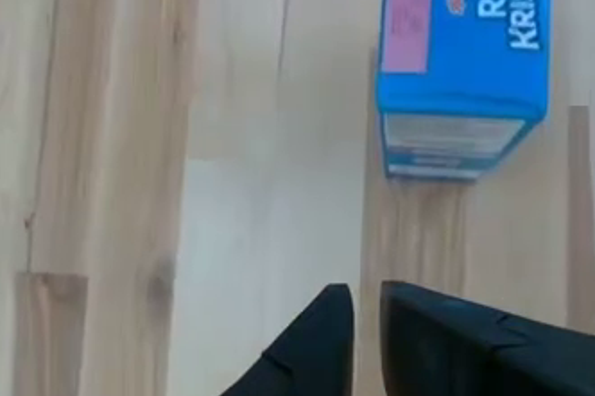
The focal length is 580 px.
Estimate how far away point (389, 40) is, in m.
0.152
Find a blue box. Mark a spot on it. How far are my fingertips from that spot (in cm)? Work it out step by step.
Where the fingertips would meet: pixel (362, 310), depth ≈ 11.0 cm
Blue box: pixel (465, 36), depth ≈ 14.9 cm
Forward = object depth − fingertip depth = 14.9 − 11.0 = 3.9 cm
Right of the fingertips ≈ 3.0 cm
Down from the fingertips ≈ -6.4 cm
Straight-line distance = √(forward² + right² + down²) = √(3.9² + 3.0² + (-6.4)²) = 8.1 cm
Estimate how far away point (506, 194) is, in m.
0.261
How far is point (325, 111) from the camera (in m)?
0.276
